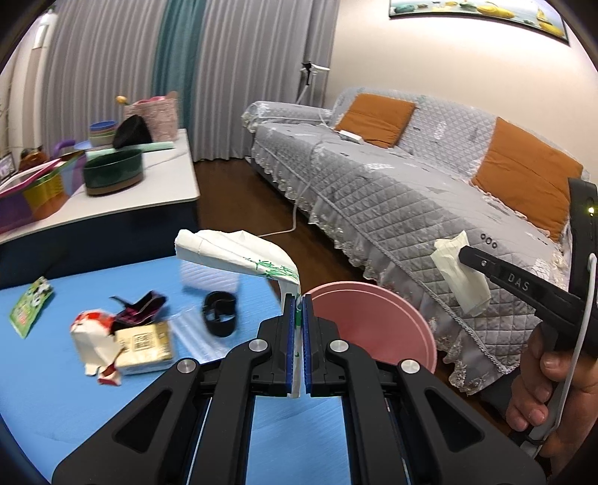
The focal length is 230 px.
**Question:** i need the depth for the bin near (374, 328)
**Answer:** 0.439 meters.

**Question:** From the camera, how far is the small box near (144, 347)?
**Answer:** 0.188 meters.

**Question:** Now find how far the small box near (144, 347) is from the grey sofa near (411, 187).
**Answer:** 0.678 meters.

